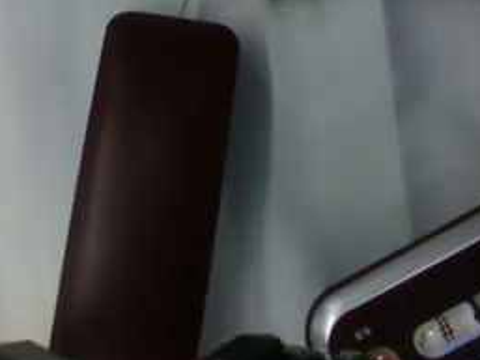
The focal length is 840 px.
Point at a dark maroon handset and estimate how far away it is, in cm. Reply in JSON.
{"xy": [155, 142], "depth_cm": 27.2}
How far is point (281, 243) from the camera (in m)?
0.30
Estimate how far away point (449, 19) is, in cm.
30.0
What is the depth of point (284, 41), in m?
0.30
